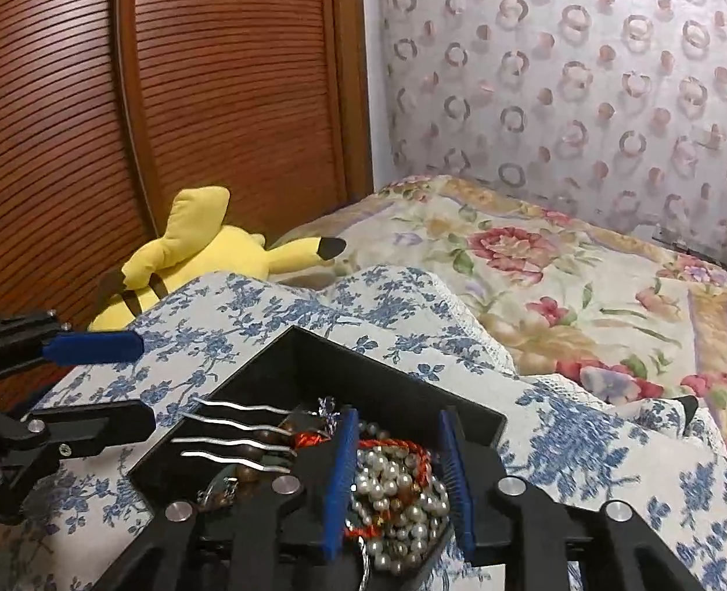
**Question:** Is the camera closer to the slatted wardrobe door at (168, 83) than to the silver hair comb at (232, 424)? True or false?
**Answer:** False.

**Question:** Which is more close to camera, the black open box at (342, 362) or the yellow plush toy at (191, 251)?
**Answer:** The black open box.

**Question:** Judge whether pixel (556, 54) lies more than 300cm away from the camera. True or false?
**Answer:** False.

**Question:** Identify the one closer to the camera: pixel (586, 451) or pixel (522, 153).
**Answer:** Pixel (586, 451).

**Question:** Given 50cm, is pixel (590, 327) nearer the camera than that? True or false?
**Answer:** False.

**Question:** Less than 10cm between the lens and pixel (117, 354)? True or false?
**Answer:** False.

